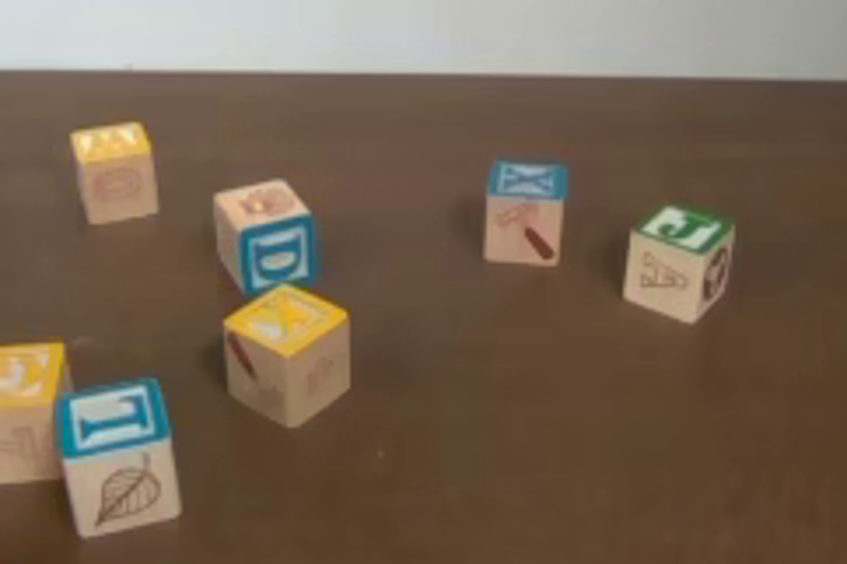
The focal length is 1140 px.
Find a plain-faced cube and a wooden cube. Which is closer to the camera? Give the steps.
Plain-faced cube: pixel (687, 239), depth ≈ 42.0 cm
Wooden cube: pixel (288, 327), depth ≈ 36.6 cm
Compare the depths: 36.6 < 42.0
Closer: wooden cube
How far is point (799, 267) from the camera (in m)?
0.463
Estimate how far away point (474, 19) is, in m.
0.615
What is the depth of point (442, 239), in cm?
47.8
